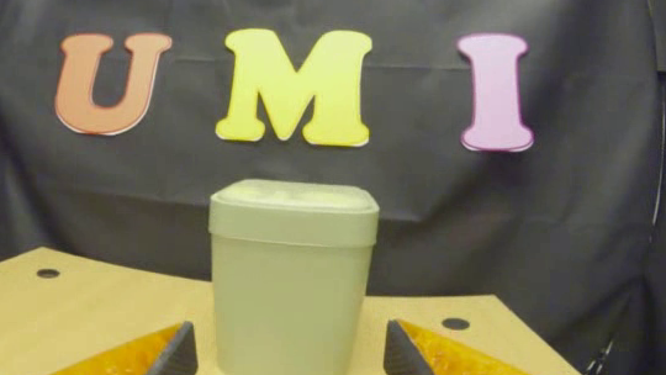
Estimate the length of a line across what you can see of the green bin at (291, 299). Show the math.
True size ≈ 18.6 cm
Edge pixels: (212, 276), (365, 289)
Apparent size = sqrt((365 - 212)^2 + (289 - 276)^2) = 154 px
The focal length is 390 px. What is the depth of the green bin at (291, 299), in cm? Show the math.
Distance from the camera = focal length * true size / apparent size = 390 * 18.6 / 154 = 47.1 cm
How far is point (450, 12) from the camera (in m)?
0.818
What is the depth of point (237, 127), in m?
0.882
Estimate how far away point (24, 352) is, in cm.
41.2
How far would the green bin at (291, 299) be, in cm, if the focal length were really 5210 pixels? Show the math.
Distance from the camera = focal length * true size / apparent size = 5210 * 18.6 / 154 = 629.3 cm
